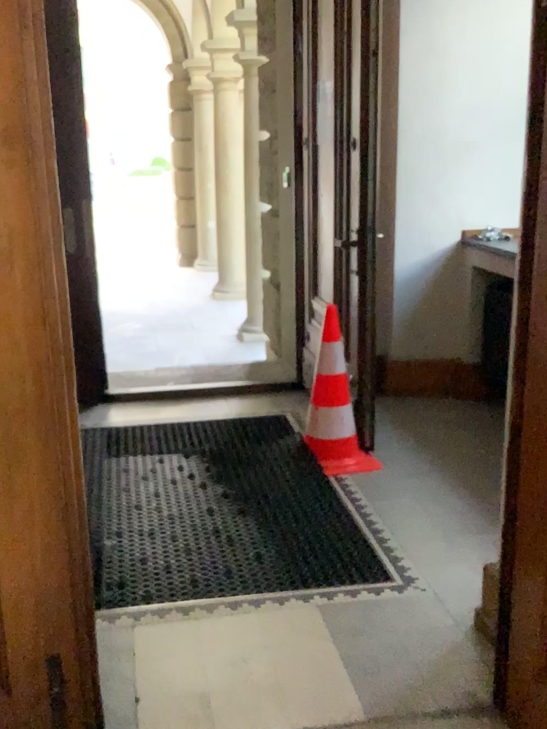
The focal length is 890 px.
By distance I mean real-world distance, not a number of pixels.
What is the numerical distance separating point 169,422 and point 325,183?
1500mm

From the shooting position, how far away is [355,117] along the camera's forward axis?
4.08m

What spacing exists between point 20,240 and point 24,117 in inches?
9.4

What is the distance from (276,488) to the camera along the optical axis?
3840 millimetres

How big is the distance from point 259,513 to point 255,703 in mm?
1269

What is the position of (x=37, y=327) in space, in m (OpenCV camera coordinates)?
(-0.49, -0.08, 1.85)

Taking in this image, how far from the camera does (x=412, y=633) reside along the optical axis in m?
2.68

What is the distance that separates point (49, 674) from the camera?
2062mm

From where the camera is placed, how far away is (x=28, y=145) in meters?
1.76

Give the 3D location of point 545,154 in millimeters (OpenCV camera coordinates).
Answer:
(578, -447, 1921)

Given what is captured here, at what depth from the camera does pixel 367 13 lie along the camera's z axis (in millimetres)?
3956

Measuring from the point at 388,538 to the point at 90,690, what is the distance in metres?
1.51

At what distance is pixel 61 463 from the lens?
1.96 meters

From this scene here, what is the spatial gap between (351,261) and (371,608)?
1.87 m

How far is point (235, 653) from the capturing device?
8.54ft

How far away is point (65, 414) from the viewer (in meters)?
1.95

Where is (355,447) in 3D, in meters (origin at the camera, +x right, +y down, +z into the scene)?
(0.37, 0.38, 4.06)
